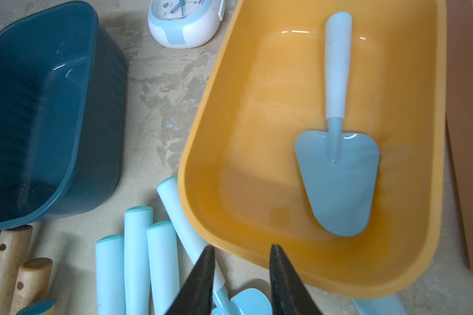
[request] Camera directions only: what left/right, up/down and forward/back move takes the pale blue handle located at (339,22) to the yellow box located at (241,187)? (Unit: millimetres)
[reply] left 98, then down 155, then forward 3
[request] In the image, does the pale blue shovel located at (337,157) appear up or down from the pale blue handle?
[reply] down
[request] right or left: where does the yellow box located at (241,187) have to go to get to the pale blue shovel?
[reply] right
[request] So the gripper opens to 10 millimetres. Is the pale blue handle narrow enough for it? Answer yes or no.
[reply] no
